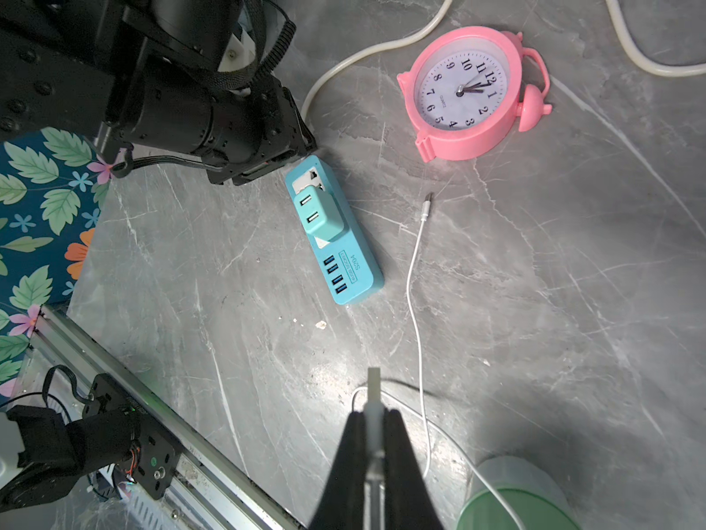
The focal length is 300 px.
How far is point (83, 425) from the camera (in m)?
0.374
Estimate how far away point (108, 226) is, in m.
0.514
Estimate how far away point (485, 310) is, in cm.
27.9
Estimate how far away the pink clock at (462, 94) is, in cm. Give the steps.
Actual size ≈ 13.6 cm
Opposite edges: (411, 120), (539, 56)
Apparent size = √((539 − 411)² + (120 − 56)²) = 143 px
Distance from the camera = focal length × actual size ÷ apparent size = 300 × 13.6 ÷ 143 = 28.5 cm
